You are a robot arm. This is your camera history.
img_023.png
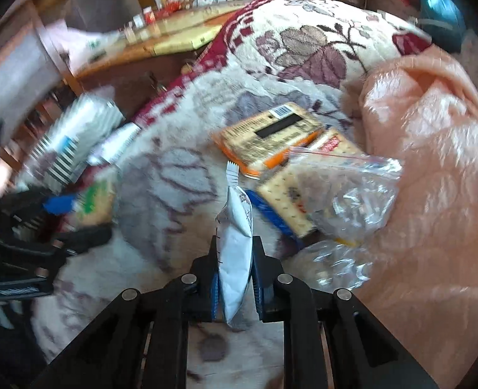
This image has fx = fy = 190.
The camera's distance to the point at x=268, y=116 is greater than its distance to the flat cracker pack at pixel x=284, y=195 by 3.6 cm.
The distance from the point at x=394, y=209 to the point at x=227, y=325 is 15.2 cm.
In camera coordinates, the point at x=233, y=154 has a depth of 16.7 cm.
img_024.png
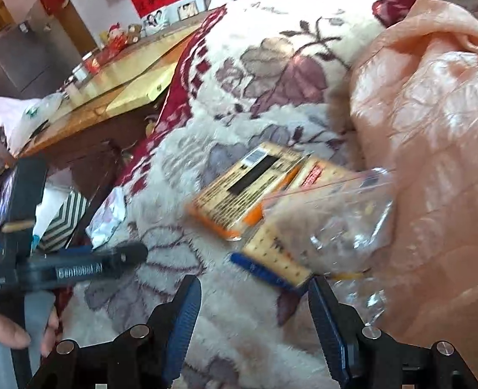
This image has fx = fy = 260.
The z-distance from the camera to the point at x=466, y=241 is 9.6 cm.
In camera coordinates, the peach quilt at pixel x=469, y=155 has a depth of 9.5 cm.
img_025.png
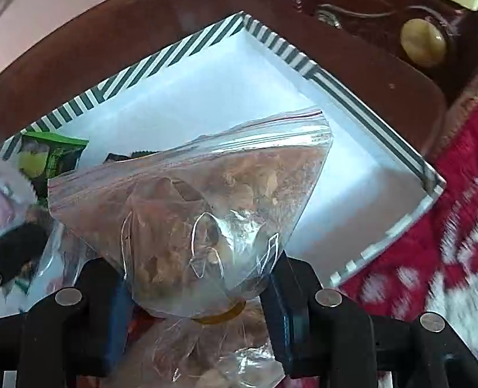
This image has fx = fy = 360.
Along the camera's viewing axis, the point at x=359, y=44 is 29.4 cm out.
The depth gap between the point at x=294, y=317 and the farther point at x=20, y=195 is 6.4 cm.
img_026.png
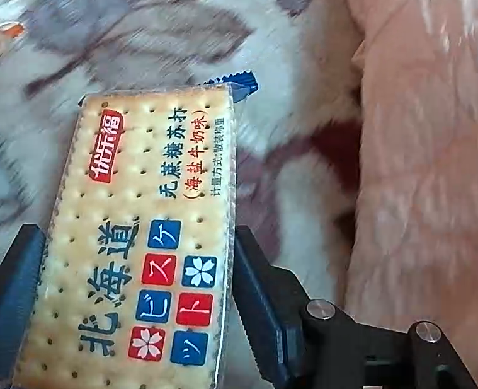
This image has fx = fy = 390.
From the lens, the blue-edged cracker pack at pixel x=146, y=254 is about 10.7 cm away.
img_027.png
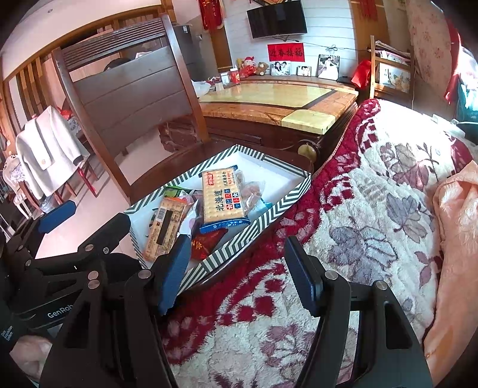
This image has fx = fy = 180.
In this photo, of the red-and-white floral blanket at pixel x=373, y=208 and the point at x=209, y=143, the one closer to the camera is the red-and-white floral blanket at pixel x=373, y=208.
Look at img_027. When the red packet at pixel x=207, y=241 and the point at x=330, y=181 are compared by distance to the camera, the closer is the red packet at pixel x=207, y=241.
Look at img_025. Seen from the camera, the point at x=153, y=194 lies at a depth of 10.0 cm.
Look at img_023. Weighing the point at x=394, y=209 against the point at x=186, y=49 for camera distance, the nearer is the point at x=394, y=209.
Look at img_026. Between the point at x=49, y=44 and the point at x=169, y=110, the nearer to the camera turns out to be the point at x=169, y=110.
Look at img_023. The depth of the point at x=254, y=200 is 16.4 cm.
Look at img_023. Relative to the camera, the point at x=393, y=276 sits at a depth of 9.9 cm.
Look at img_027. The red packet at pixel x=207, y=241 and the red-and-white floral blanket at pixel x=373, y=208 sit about 31.0 cm from each other.
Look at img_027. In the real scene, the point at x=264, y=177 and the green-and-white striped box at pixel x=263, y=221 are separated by 14.1 cm, point to point.
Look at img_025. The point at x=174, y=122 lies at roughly 27.6 cm from the camera.
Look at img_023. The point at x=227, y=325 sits 12.6 cm from the camera.
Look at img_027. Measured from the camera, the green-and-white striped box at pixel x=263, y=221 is 27.3 cm away.
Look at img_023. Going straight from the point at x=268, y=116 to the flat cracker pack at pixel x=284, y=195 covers 9.0 cm.
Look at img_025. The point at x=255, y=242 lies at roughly 9.9 cm from the camera.
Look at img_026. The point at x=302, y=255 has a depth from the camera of 14.0 cm.
